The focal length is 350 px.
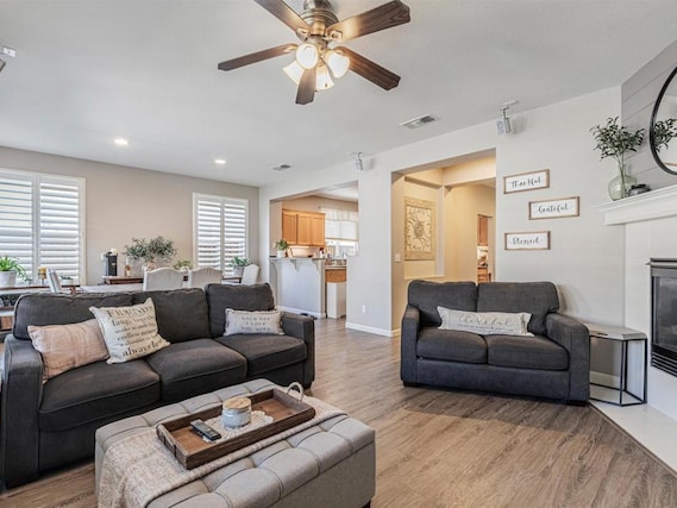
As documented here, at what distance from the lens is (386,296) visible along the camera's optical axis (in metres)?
5.08

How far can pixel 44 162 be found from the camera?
4.97m

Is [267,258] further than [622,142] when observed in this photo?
Yes

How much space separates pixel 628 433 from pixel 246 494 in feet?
8.52

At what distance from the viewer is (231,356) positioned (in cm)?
254

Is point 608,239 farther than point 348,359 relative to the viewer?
No

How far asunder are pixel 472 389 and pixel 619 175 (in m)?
2.27

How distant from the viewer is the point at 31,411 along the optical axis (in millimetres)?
1758

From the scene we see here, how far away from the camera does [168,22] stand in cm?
218

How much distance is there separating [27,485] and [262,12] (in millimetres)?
2997

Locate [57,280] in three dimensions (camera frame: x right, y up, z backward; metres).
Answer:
(-3.42, -0.32, -4.07)

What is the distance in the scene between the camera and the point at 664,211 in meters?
2.57

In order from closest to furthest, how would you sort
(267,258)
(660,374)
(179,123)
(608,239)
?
1. (660,374)
2. (608,239)
3. (179,123)
4. (267,258)

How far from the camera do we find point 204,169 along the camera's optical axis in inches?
238

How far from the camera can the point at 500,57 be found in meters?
2.71

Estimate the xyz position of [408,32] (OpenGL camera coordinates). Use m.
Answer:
(0.47, 1.50, -2.37)

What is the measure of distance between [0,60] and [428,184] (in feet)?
17.4

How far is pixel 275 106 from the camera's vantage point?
3506 millimetres

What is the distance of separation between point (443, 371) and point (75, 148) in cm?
552

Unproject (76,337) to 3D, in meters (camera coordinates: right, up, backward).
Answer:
(-1.72, -0.55, -2.20)

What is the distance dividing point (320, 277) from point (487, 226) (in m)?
4.07

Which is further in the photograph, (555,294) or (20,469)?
(555,294)

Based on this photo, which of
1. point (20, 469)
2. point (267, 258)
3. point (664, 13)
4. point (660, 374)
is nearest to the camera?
point (20, 469)
